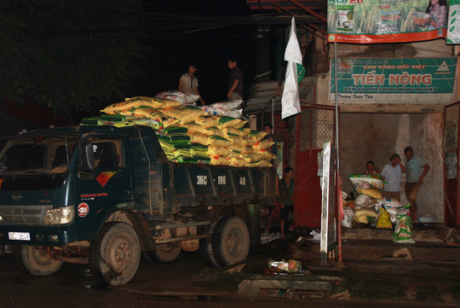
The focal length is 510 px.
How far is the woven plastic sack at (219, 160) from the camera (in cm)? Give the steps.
Edge pixels: (210, 161), (230, 161)
Real size ≈ 36.7 cm
Size in pixels = 230 - 210 = 20 px
Distance from the camera = focal length · real size / size in pixels = 510 · 36.7 / 20 = 935.9 cm
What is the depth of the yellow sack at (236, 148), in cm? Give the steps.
Edge pixels: (229, 146), (245, 150)
Real size ≈ 32.2 cm
Size in pixels = √((245 - 229)² + (150 - 146)²) = 16 px
Distance from the camera = focal length · real size / size in pixels = 510 · 32.2 / 16 = 1026.4 cm
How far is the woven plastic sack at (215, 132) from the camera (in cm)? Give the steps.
Edge pixels: (205, 129), (223, 133)
Real size ≈ 33.5 cm
Size in pixels = √((223 - 205)² + (133 - 129)²) = 18 px
Distance from the camera = focal length · real size / size in pixels = 510 · 33.5 / 18 = 949.2 cm
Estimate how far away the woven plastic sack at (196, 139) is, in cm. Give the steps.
Edge pixels: (188, 135), (208, 139)
Real size ≈ 36.0 cm
Size in pixels = √((208 - 188)² + (139 - 135)²) = 20 px
Distance from the camera = focal length · real size / size in pixels = 510 · 36.0 / 20 = 918.0 cm
